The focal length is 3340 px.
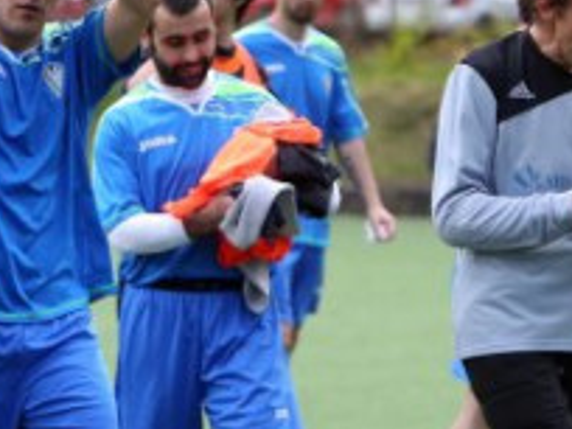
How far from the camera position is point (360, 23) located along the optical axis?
3721 centimetres

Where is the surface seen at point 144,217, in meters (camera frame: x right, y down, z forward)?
(-0.38, 0.01, 8.95)

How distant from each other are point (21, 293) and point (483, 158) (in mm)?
1139

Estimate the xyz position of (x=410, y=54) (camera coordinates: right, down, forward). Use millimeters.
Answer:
(1313, -1689, 35553)

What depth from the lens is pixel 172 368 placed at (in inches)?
359

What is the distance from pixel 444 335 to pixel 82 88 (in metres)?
11.1

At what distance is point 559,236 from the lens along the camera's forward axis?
7832mm

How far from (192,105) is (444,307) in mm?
11905

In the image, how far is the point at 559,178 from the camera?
7973mm

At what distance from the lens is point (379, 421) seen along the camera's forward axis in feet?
49.7

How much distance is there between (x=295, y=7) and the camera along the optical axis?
39.7 ft

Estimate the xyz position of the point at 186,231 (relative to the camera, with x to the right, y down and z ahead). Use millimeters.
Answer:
(-265, 45, 8909)

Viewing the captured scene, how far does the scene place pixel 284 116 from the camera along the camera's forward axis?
9.26 meters

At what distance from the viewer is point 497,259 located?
314 inches

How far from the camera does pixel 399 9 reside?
1470 inches
